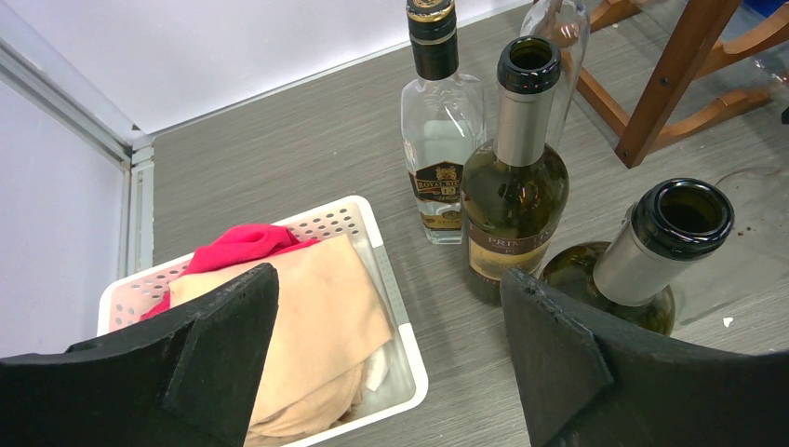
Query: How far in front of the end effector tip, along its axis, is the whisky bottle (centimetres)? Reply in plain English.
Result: The whisky bottle: 15.8 centimetres.
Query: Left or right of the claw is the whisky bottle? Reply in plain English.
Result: Confirmed: right.
